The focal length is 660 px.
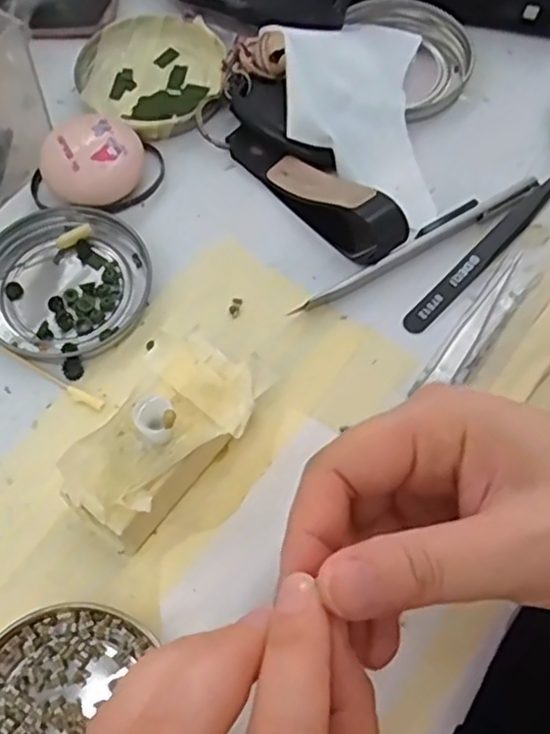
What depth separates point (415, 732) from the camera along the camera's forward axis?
0.831 feet

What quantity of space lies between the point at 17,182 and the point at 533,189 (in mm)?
251

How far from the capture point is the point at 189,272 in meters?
0.314

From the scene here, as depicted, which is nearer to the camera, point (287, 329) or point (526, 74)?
point (287, 329)

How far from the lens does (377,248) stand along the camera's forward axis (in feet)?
1.026

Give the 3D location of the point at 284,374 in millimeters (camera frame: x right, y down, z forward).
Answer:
(4, 4, 291)

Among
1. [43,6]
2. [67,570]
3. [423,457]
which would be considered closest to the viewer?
[423,457]

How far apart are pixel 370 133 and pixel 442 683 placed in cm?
25.5

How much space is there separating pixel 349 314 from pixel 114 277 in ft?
0.362

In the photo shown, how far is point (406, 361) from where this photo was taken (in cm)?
29.6

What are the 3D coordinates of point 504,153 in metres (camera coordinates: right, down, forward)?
(0.116, -0.108, 0.360)

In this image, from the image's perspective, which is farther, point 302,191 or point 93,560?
point 302,191

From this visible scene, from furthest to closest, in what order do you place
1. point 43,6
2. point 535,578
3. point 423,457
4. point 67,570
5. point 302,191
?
point 43,6 → point 302,191 → point 67,570 → point 423,457 → point 535,578

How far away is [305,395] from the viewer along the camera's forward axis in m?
0.285

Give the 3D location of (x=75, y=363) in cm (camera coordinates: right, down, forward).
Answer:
(-8.7, -0.1, 28.6)

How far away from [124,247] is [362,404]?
13.4cm

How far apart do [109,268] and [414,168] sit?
0.157 metres

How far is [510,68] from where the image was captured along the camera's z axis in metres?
0.380

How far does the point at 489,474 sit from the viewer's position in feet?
0.622

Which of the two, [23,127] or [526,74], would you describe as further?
[526,74]

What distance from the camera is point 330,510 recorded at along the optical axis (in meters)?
0.187

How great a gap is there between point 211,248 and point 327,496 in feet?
0.550

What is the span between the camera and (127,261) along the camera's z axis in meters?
0.314
